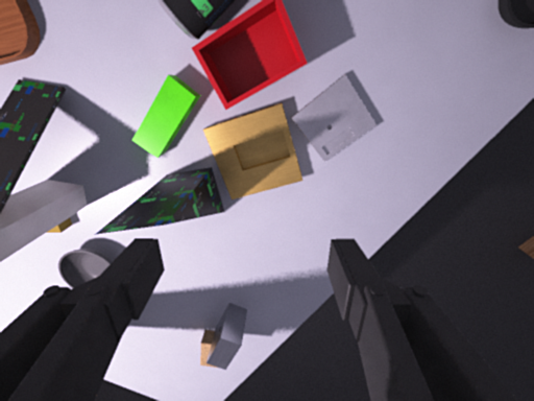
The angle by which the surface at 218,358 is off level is 0 degrees.
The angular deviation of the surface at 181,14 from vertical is 66 degrees.
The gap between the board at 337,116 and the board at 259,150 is 0.006 m.
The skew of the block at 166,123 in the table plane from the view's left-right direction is 51 degrees.
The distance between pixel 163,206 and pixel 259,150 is 0.139 m.
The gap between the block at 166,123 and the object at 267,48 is 0.029 m.
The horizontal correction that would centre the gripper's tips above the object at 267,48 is 0.100 m.
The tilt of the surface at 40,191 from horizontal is 90 degrees.
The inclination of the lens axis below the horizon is 64 degrees.
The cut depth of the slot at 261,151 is 0.009 m.
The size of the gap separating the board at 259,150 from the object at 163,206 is 0.013 m.
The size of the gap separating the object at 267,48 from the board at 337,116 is 0.035 m.
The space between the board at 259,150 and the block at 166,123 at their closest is 0.025 m.
